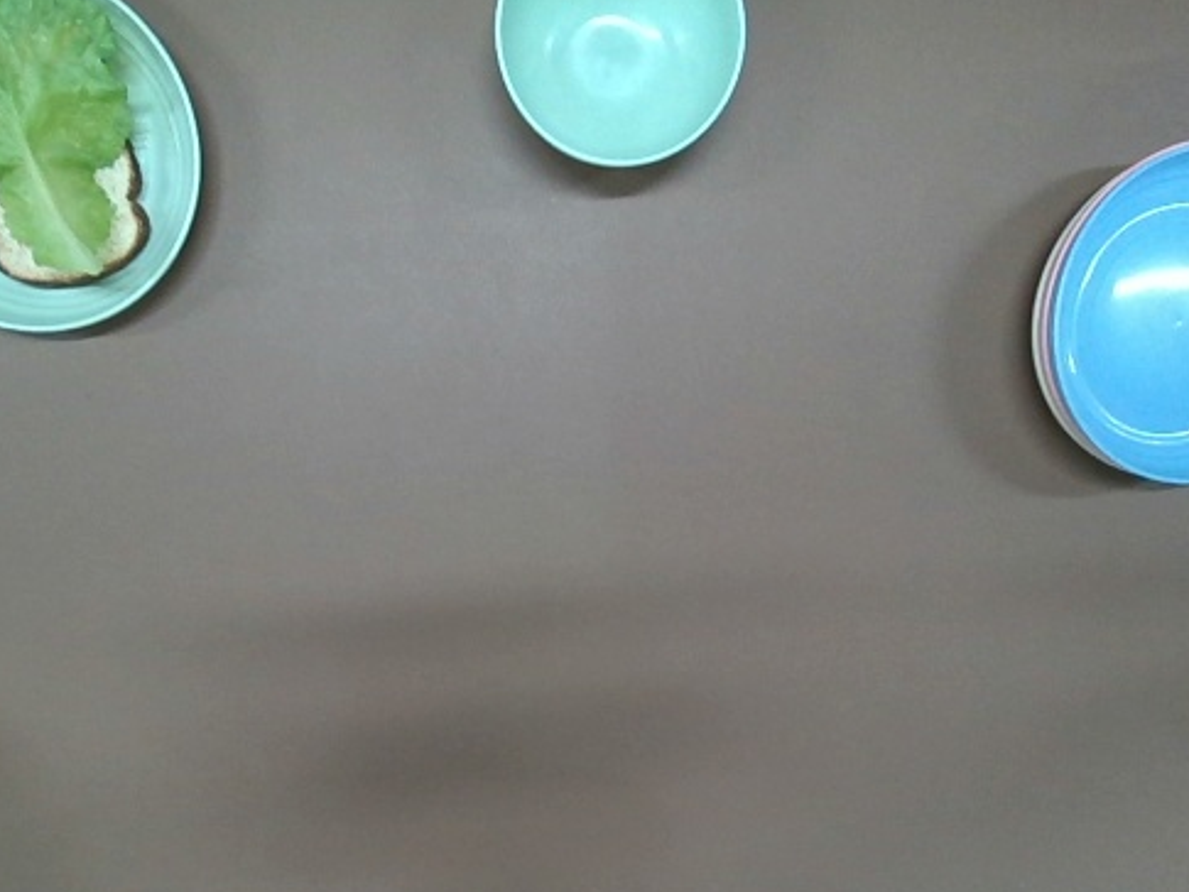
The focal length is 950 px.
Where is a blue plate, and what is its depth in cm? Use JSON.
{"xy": [1177, 290], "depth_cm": 58.5}
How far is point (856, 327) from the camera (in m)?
0.59
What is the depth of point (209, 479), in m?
0.60
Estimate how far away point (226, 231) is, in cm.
56.8
